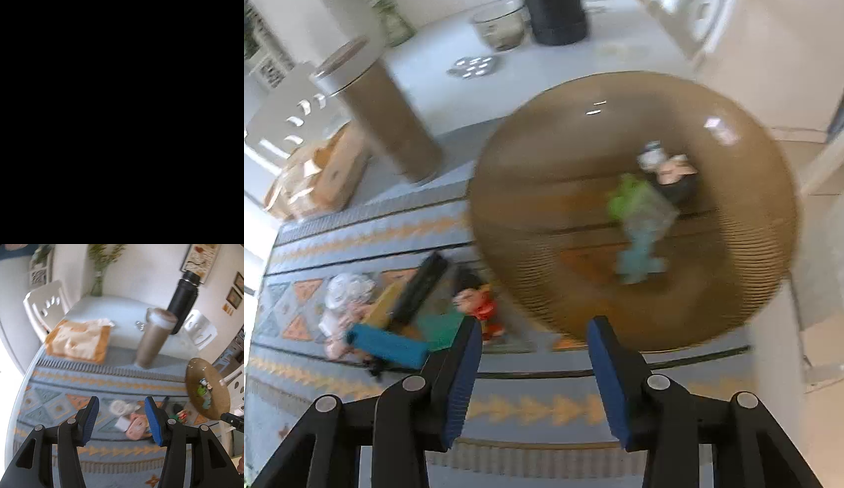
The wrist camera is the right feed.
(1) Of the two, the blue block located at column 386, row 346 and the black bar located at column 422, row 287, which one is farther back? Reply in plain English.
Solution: Of the blue block located at column 386, row 346 and the black bar located at column 422, row 287, the camera is farther from the black bar.
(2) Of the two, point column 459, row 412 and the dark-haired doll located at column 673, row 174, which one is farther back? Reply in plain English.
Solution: Of point column 459, row 412 and the dark-haired doll located at column 673, row 174, the camera is farther from the dark-haired doll located at column 673, row 174.
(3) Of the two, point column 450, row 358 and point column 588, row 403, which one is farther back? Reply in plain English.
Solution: Of point column 450, row 358 and point column 588, row 403, the camera is farther from point column 588, row 403.
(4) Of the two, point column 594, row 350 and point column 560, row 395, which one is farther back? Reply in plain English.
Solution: Of point column 594, row 350 and point column 560, row 395, the camera is farther from point column 560, row 395.
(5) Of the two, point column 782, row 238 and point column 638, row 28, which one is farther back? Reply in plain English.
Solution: Of point column 782, row 238 and point column 638, row 28, the camera is farther from point column 638, row 28.
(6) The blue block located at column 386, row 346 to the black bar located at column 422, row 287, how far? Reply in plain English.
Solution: The distance of the blue block located at column 386, row 346 from the black bar located at column 422, row 287 is about 6.9cm.
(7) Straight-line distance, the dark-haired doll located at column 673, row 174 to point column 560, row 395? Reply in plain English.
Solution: Going straight from the dark-haired doll located at column 673, row 174 to point column 560, row 395 covers 20.6cm.
